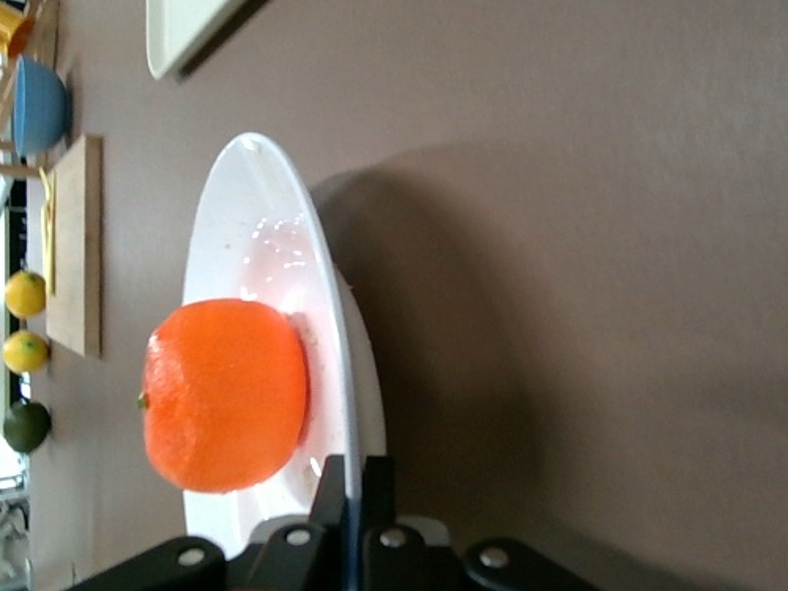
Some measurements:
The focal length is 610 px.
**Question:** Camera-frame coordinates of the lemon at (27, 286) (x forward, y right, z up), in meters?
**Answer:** (0.958, -0.596, -0.022)

